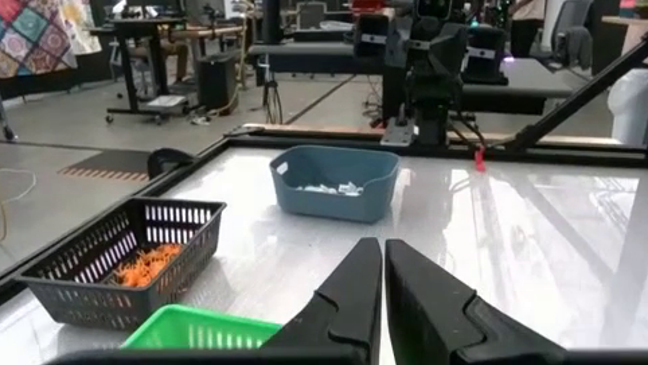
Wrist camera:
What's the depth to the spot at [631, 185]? 58.7 centimetres
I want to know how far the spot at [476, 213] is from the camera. 52.3 centimetres
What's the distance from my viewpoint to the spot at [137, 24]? 395.7 centimetres
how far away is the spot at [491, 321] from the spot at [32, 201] 311.4 centimetres
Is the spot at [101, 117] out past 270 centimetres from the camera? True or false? true
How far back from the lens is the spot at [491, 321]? 6.4 centimetres
